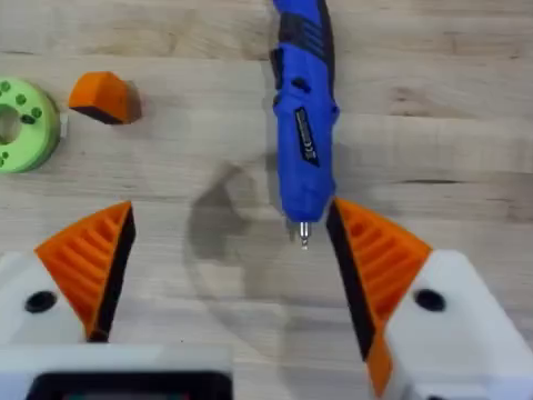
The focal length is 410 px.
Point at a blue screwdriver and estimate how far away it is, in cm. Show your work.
Position in the image: (302, 57)
Endpoints: (278, 125), (335, 121)
Span in the image = sqrt((335 - 278)^2 + (125 - 121)^2) = 57 px
Real span: about 4.9 cm
Depth = focal length * real span / span in the image = 410 * 4.9 / 57 = 35.2 cm
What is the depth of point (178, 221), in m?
0.385
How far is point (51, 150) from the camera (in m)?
0.387
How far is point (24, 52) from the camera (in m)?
0.391
